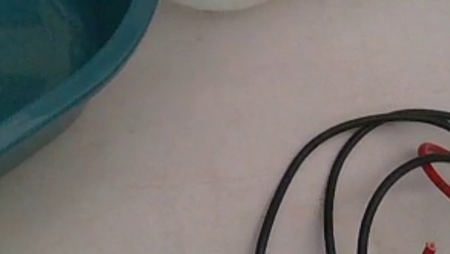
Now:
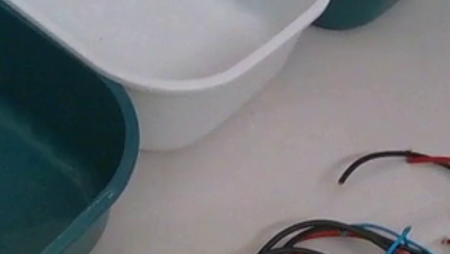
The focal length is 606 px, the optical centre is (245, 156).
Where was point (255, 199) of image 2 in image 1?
[309, 112]
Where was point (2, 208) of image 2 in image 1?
out of view
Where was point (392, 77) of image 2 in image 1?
out of view
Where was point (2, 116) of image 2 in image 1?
out of view
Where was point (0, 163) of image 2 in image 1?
out of view
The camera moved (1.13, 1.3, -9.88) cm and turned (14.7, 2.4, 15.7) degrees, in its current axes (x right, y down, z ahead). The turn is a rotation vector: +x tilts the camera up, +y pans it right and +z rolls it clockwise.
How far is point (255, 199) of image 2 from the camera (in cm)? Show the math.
Match in image 1: (309, 112)
Lens distortion: small
Without the rotation = (309, 112) rotated by (-14.7, -2.4, -15.7) degrees = (291, 254)
Disparity in y = 254 - 199 = 55 px
Pixels from centre = 254 - 156 = 98 px
Depth = (focal length · move down - pixels from centre · move ahead) / disparity = (606 · 1.3 - 98 · (-9.88)) / 55 = (787.8 - (-968.24)) / 55 = 1756.04 / 55 = 31.9 cm
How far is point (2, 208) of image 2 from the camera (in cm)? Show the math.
Match in image 1: out of view, so can't triangulate
Depth by eye ≈ 27.8 cm
